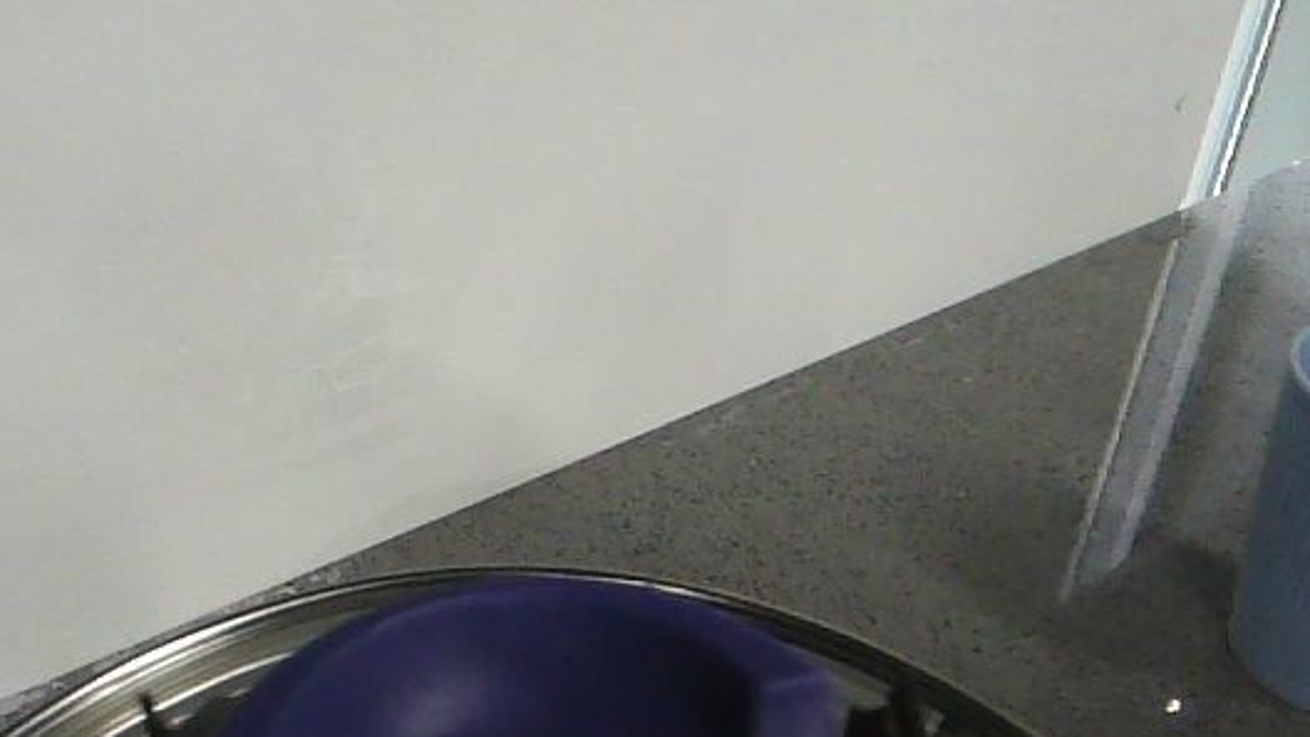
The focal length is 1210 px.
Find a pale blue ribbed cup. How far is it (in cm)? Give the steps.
Pixel: (1291, 601)
Edge pixels: (1290, 351), (1290, 701)
Apparent size = 701 - 351 = 350 px
Physical size ~ 10.8 cm
Depth = focal length * physical size / apparent size = 1210 * 10.8 / 350 = 37.3 cm
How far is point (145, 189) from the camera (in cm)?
33.7
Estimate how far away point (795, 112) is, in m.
0.469
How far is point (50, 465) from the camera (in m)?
0.359
